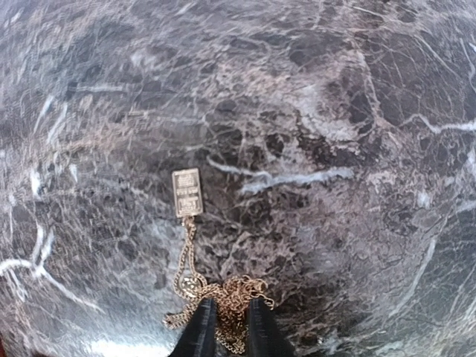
> Say the depth of the rectangular tag. Round it. Tell me briefly.
10 centimetres.
> how long is the thing, the rectangular tag
Round it. Tell me briefly.
About 2 centimetres, I think.
> Judging by the image, how wide do you think the rectangular tag is? Round it. Tell me briefly.
About 1 centimetre across.
